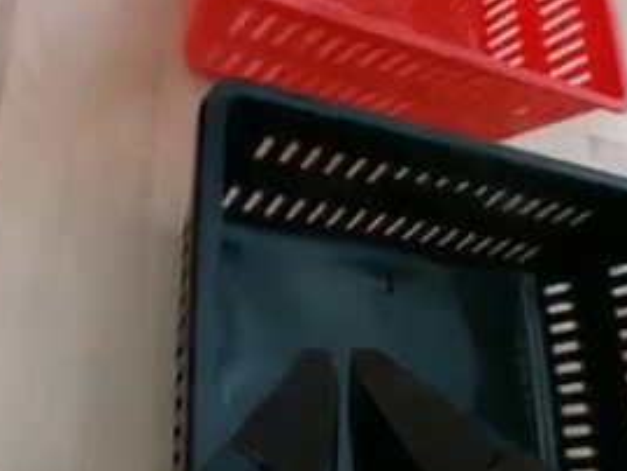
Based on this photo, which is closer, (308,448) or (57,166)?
(308,448)

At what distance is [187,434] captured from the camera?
0.486 ft

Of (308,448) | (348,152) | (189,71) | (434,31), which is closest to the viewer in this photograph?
(308,448)

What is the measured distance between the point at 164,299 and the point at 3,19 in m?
0.096

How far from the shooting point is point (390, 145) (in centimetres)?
20.2

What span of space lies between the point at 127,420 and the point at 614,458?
0.479 ft

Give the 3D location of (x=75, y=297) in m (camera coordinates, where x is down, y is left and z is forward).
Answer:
(0.017, 0.065, 0.201)

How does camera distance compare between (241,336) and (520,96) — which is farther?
(520,96)

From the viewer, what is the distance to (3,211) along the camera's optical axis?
7.83 inches

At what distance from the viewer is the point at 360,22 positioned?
8.20 inches

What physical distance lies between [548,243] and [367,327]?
68 mm

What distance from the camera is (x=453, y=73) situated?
233 mm

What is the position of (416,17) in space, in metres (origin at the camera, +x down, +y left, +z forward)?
(-0.085, -0.040, 0.299)

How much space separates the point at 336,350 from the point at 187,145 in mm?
78

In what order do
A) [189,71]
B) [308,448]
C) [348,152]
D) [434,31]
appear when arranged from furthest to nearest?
1. [434,31]
2. [189,71]
3. [348,152]
4. [308,448]

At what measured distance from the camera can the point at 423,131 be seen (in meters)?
0.201

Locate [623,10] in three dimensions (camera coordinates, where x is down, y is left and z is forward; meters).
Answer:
(-0.108, -0.149, 0.374)

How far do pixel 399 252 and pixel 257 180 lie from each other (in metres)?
0.064

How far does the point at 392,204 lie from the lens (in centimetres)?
22.6

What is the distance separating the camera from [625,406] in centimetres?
23.4

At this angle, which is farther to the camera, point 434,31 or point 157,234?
point 434,31

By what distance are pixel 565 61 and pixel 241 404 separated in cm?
16.7

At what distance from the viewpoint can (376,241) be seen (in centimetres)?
24.2
